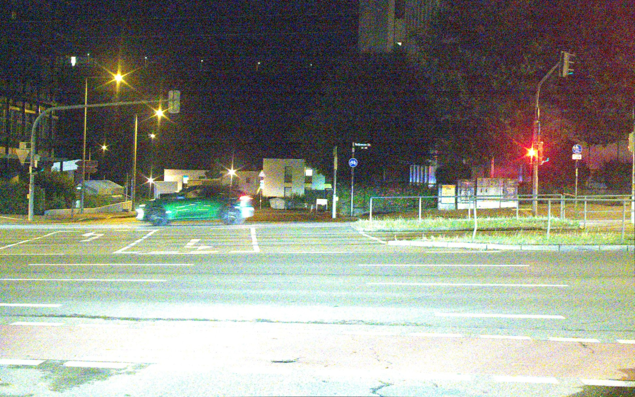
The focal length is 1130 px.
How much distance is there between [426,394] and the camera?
8581 millimetres

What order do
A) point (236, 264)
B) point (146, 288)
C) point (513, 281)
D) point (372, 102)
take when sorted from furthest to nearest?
point (372, 102) > point (236, 264) > point (513, 281) > point (146, 288)

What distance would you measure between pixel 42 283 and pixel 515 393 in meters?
9.74

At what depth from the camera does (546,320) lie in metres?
13.3

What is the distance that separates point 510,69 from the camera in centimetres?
5114

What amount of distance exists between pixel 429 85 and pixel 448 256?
1506 inches

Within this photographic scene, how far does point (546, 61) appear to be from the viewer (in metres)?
51.8

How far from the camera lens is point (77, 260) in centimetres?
2187

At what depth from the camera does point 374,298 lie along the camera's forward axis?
15.2 meters

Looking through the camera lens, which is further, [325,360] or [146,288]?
[146,288]

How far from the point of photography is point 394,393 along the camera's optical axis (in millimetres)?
8464

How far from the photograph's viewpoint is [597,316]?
1361cm

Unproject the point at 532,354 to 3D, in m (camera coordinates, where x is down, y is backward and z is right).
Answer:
(1.48, -10.60, 2.03)

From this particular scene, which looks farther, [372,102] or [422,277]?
[372,102]

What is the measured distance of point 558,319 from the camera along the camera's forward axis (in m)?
13.4

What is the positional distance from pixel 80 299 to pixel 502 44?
133 ft

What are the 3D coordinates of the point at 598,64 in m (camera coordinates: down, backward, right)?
(-6.14, -53.83, 13.45)

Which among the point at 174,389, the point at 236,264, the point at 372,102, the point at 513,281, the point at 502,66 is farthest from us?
the point at 372,102

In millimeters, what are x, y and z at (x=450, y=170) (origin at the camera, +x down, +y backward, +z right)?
(-1303, -61850, 7387)

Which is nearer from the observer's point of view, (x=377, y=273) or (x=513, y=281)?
(x=513, y=281)

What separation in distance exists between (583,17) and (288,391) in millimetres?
47863

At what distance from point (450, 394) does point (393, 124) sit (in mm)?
49513

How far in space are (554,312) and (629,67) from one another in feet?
134
